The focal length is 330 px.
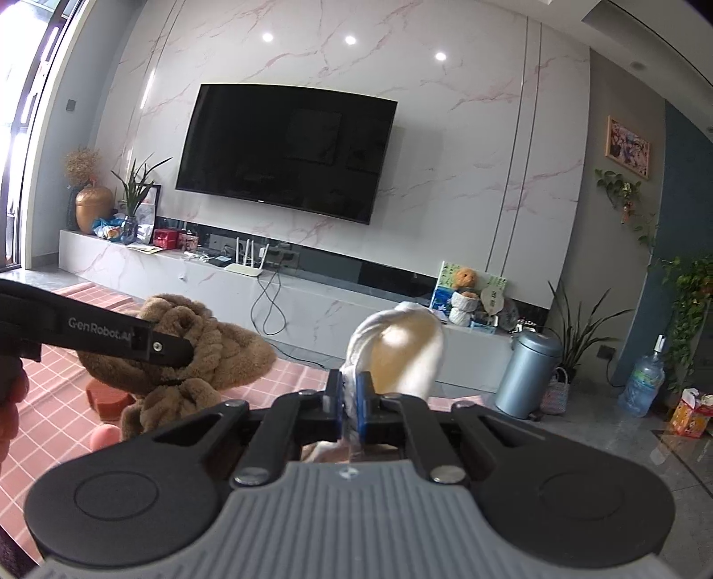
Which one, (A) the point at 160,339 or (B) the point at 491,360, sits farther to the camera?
(B) the point at 491,360

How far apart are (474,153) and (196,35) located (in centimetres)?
205.3

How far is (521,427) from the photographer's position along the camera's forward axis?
7.8 cm

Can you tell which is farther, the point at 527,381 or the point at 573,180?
the point at 573,180

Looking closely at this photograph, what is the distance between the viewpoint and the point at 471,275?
1.69 metres

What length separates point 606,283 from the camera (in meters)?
1.69

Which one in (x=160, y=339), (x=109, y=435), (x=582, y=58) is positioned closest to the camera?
(x=160, y=339)

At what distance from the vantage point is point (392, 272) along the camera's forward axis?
1.85 meters

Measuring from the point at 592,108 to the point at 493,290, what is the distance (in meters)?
1.43

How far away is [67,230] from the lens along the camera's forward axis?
6.012ft

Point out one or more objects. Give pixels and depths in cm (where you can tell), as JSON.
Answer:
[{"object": "pink ball", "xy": [105, 439]}, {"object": "marble TV bench", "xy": [312, 307], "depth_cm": 167.1}, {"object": "white soft cloth", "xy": [401, 352]}, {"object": "water bottle", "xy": [646, 379]}, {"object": "grey bin", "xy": [526, 374], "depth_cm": 140.2}]

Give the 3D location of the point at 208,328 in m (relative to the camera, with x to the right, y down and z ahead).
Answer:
(-0.098, 0.019, 0.216)

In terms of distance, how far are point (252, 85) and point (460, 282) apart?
63.95 inches

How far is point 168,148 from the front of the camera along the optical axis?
1829mm

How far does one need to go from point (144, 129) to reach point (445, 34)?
209.1cm

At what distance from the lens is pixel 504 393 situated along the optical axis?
150.7cm

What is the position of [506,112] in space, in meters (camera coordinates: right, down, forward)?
(0.893, -1.079, 1.549)

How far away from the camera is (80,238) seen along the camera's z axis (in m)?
1.78
